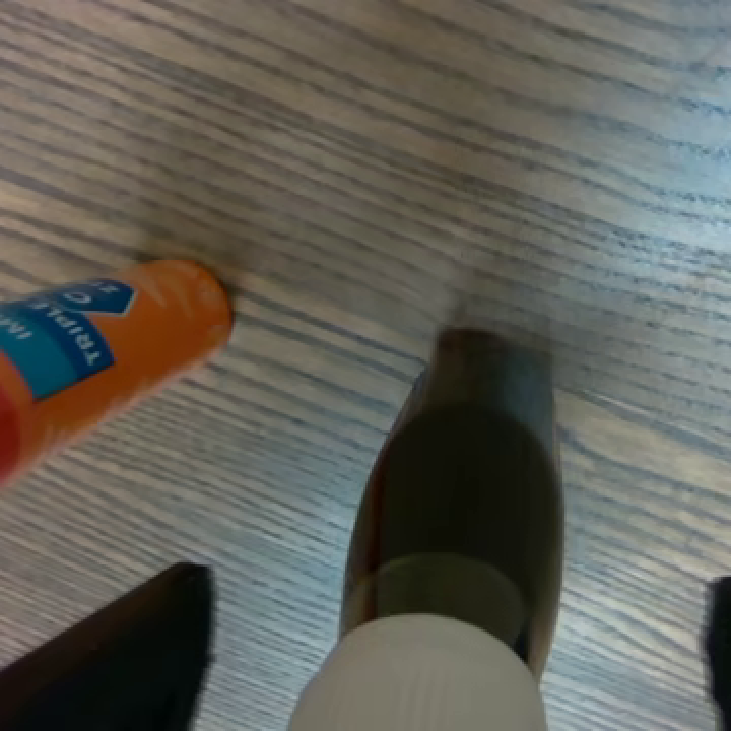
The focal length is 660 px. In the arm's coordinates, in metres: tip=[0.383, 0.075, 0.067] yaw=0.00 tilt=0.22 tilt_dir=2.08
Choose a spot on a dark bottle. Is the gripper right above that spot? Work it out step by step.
Dark bottle: at (457, 539)
Where the gripper would land: (486, 425)
Error right in the image ≈ 0.002 m
Error up in the image ≈ 0.013 m (measured in the arm's xy plane; from this camera angle, the point appears below the landing spot)
Image right, in the arm's axes = (cos(yaw), sin(yaw)) = (cos(0.00), sin(0.00)) = (1.000, 0.000)
Image up, in the arm's axes = (-sin(yaw), cos(yaw)) = (0.000, 1.000)
Move = error right * image right + error up * image up = 0.002 * (1.000, 0.000) + 0.013 * (0.000, 1.000) = (0.002, 0.013) m
Target = tip + move = (0.383, 0.075) + (0.002, 0.013) = (0.385, 0.088) m
Distance to move = sqrt(0.002^2 + 0.013^2) = 0.013 m
Lined up (within 0.02 m)? 0.013 < 0.02, so yes
